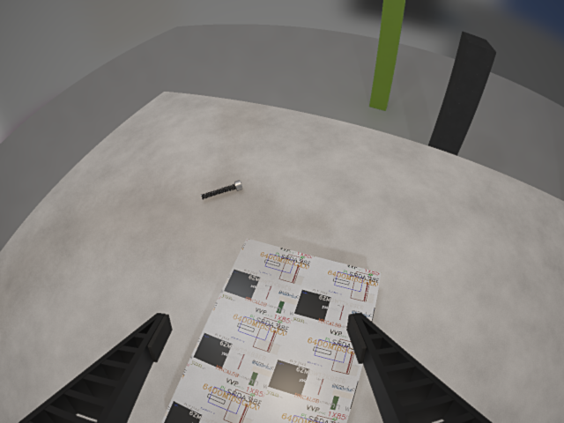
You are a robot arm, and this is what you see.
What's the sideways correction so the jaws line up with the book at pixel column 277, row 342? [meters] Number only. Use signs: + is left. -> -0.010
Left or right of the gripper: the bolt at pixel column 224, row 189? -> left
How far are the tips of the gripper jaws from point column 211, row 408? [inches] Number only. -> 3.8
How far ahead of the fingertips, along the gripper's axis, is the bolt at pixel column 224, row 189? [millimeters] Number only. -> 200
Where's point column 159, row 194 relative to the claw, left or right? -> left
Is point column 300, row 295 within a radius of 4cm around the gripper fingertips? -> No
